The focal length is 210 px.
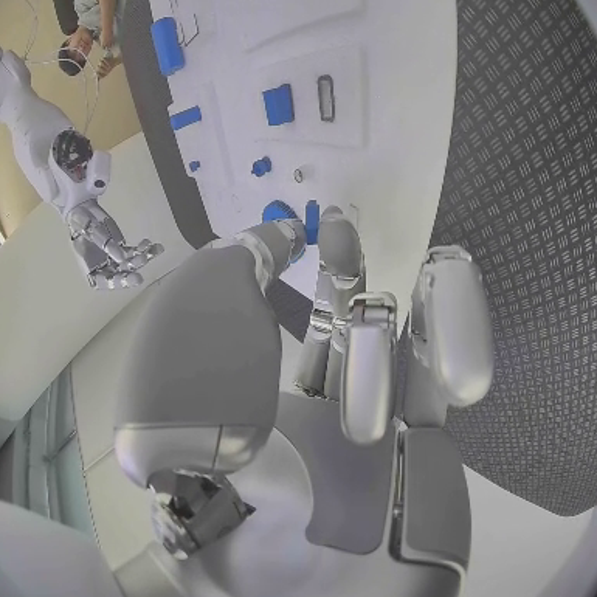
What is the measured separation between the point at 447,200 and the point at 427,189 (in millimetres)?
15

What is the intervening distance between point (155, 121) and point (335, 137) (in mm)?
481

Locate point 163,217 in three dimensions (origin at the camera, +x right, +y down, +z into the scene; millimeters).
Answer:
(-1037, -486, 1353)

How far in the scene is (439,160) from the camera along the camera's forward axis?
92mm

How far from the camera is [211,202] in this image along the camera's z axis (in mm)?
337

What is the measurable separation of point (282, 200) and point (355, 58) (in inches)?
5.33

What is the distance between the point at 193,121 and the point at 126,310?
1.711 metres

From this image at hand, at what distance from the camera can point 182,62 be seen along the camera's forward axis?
168 millimetres

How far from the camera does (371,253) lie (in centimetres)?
16.3

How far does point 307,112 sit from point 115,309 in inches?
67.04

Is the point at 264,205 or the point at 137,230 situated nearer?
the point at 264,205

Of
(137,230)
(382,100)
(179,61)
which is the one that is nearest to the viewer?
(382,100)

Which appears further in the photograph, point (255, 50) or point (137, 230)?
point (137, 230)

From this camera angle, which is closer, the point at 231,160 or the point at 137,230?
the point at 231,160

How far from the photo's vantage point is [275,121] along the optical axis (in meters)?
0.125

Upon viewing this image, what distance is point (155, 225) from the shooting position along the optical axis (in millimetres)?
1319

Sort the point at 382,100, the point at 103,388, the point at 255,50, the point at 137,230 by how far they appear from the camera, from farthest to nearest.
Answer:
1. the point at 137,230
2. the point at 103,388
3. the point at 255,50
4. the point at 382,100

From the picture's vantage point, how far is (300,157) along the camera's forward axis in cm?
15.9

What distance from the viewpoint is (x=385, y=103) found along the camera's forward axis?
0.303 ft

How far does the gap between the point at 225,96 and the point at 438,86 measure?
19.7cm

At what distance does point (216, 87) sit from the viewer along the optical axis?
0.169 m

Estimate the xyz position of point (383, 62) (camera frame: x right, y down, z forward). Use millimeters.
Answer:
(48, -99, 79)

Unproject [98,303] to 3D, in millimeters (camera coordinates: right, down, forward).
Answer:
(-1346, 54, 1022)
